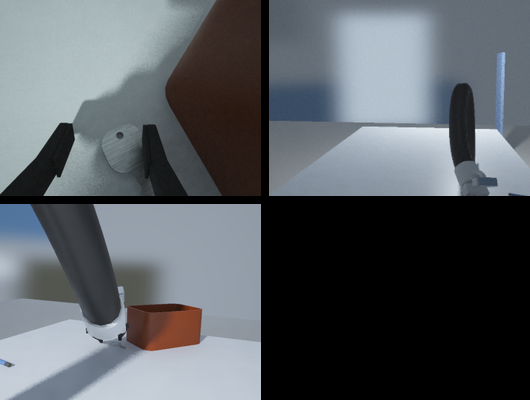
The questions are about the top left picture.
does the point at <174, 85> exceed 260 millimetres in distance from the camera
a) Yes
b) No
b) No
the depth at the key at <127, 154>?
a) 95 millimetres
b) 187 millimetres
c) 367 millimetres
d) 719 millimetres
a) 95 millimetres
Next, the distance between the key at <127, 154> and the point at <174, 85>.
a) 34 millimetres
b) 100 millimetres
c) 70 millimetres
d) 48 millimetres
d) 48 millimetres
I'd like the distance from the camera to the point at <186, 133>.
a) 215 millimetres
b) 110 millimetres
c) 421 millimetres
b) 110 millimetres
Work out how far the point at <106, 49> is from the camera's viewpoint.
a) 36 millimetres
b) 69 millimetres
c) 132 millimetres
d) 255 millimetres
c) 132 millimetres
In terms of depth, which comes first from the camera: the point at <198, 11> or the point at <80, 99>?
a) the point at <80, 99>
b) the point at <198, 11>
a) the point at <80, 99>
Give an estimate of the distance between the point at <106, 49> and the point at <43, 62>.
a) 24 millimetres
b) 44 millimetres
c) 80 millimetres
b) 44 millimetres
